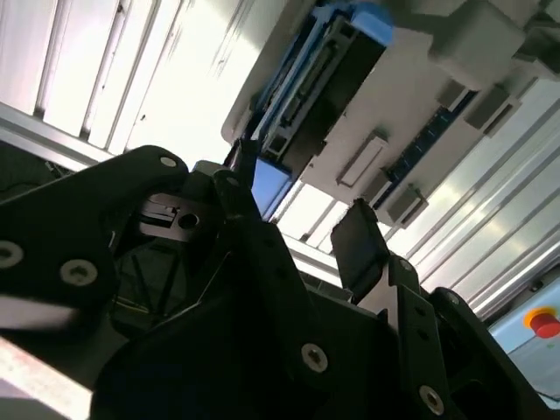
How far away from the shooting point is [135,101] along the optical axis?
11.84 inches

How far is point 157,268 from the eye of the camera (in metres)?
1.35

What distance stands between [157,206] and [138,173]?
0.01 meters

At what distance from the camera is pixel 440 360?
3.13 inches

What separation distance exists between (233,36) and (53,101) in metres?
0.17

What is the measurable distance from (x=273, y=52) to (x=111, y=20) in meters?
0.13

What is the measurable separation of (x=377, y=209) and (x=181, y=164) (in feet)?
0.82

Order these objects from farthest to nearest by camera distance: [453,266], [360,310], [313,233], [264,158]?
[453,266] > [313,233] > [264,158] > [360,310]

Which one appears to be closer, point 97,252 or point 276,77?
point 97,252

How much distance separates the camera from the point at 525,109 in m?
0.31

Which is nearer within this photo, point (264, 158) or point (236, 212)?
point (236, 212)

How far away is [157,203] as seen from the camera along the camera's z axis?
9.7 cm

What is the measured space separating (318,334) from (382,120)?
27.1cm

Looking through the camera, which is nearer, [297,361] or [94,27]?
[297,361]

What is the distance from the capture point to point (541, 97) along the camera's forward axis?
306 millimetres

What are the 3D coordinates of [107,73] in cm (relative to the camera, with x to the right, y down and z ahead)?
(-14.3, -11.3, 28.8)

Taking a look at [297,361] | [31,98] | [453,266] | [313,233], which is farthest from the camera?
[453,266]

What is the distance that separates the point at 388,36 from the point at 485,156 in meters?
0.26

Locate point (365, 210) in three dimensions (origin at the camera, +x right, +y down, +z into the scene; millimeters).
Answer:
(36, 1, 144)

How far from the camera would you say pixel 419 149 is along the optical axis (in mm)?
302

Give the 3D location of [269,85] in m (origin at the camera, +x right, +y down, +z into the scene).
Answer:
(-0.007, -0.100, 0.281)

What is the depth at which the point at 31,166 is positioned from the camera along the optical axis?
121.2cm

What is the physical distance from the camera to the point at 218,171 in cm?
11.4
